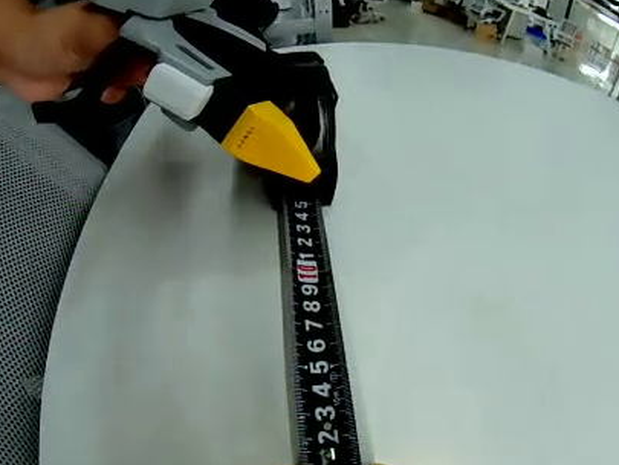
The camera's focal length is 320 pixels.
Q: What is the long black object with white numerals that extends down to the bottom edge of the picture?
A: It is the extended blade of a measuring tape.
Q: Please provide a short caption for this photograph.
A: Measuring tape extended across a white table
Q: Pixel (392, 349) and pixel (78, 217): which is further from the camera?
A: pixel (78, 217)
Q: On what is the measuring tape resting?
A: The measuring tape is resting on a white table with a curved edge.
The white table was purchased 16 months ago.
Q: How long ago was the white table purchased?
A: 16 months ago
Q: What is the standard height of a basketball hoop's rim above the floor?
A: The rim of a standard basketball hoop is 10 feet, or about 3.05 metres, above the floor.
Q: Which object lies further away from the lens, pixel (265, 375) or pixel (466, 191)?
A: pixel (466, 191)
